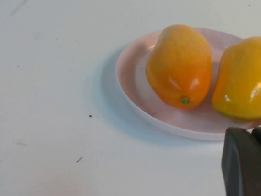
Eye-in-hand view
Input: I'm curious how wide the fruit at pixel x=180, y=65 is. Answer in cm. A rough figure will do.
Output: 7
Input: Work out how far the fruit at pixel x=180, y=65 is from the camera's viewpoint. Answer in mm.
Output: 256
